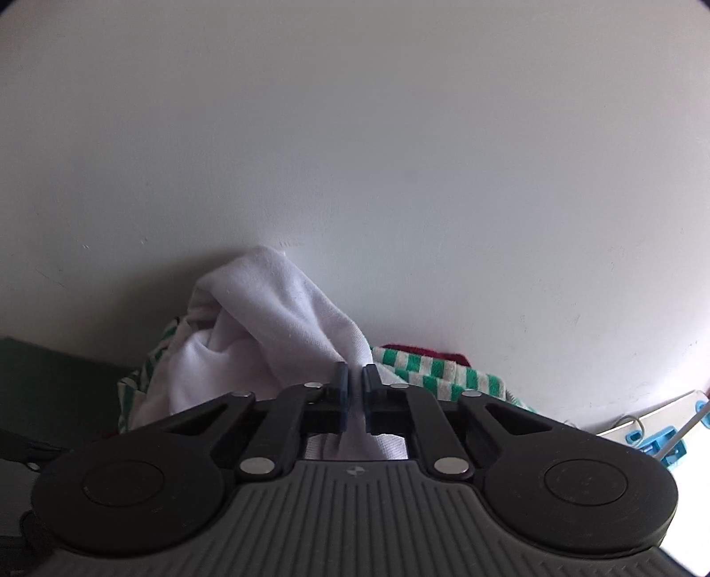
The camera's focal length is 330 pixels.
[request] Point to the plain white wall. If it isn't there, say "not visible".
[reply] [355, 132]
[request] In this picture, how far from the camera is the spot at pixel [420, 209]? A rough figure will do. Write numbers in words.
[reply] Two hundred sixty-seven millimetres
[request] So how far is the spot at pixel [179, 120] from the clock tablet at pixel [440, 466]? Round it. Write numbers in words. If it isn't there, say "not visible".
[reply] not visible
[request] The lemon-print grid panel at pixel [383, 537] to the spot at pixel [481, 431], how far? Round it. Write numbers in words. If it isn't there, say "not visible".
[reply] not visible
